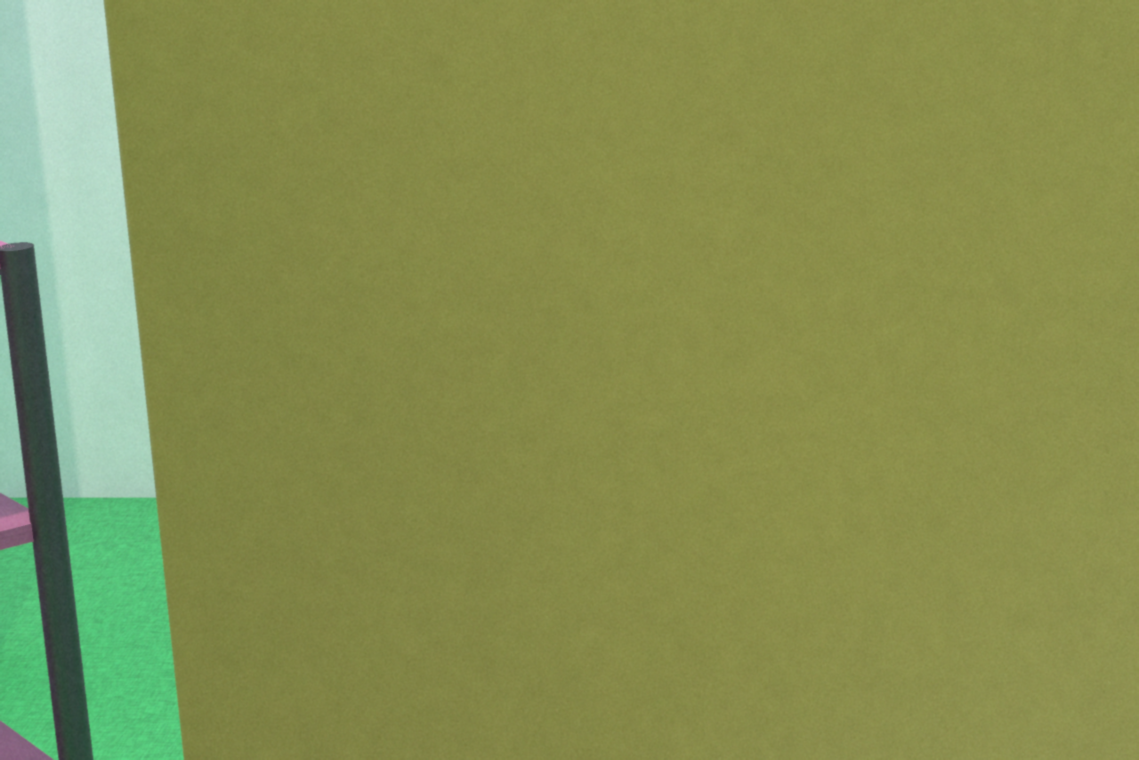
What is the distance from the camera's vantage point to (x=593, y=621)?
244mm

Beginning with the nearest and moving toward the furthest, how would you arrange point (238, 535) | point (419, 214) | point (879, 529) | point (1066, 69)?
point (1066, 69) → point (879, 529) → point (419, 214) → point (238, 535)

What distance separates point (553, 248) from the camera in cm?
23.5

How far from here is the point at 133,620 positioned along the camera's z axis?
2.921 metres

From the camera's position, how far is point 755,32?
21.7 centimetres

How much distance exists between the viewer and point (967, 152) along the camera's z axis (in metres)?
0.208

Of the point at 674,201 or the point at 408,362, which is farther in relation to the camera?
the point at 408,362

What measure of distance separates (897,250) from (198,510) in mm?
87

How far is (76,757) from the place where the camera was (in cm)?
144.0

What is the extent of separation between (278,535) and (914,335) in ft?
0.252

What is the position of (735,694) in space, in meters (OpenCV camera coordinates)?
(0.014, 0.027, 0.236)

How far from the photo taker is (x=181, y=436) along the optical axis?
270mm

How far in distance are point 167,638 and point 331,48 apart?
266.7cm

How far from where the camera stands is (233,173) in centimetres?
25.6

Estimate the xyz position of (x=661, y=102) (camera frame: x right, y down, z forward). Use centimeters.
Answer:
(0.8, -2.3, 22.5)

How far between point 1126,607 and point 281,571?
90mm

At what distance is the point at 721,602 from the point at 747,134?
0.041 meters

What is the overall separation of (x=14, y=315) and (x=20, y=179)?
1.905m

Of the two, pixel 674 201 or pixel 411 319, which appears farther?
pixel 411 319

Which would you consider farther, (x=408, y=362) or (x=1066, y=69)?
(x=408, y=362)

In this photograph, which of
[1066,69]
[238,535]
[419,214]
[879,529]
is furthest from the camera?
[238,535]

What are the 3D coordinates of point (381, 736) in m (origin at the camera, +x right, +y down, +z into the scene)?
(-0.018, 0.034, 0.264)

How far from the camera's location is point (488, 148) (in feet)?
0.777
